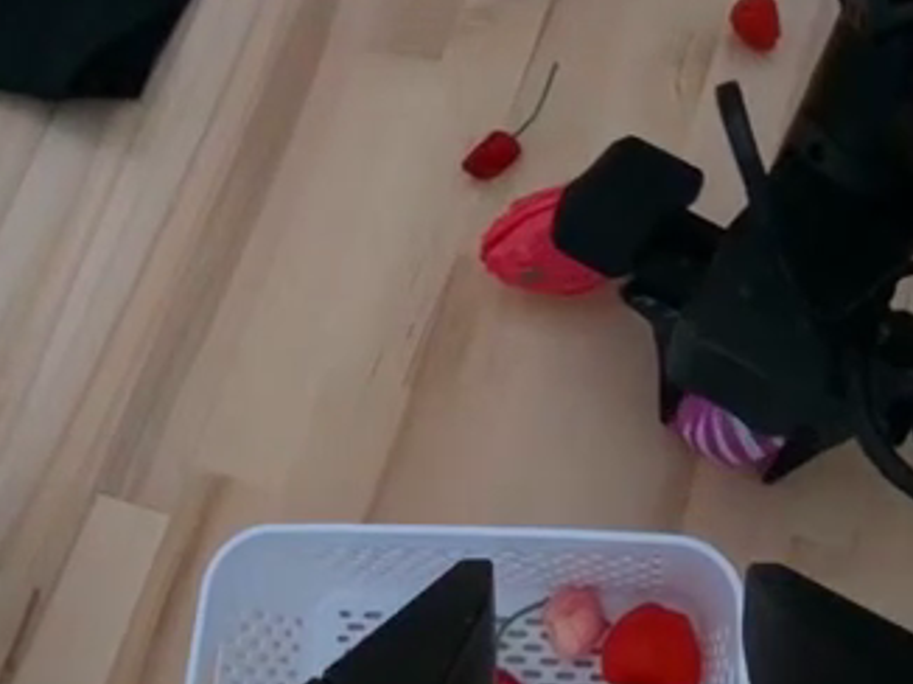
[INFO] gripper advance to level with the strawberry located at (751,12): 397 mm
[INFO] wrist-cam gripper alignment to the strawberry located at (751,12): right 94 mm / up 109 mm
